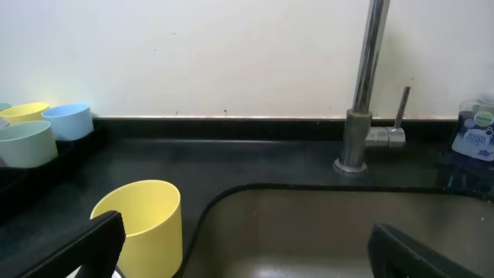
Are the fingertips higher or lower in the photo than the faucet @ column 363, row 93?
lower

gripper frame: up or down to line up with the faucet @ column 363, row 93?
down

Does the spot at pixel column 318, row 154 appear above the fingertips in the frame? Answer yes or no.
yes

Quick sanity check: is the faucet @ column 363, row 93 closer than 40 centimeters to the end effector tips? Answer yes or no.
yes

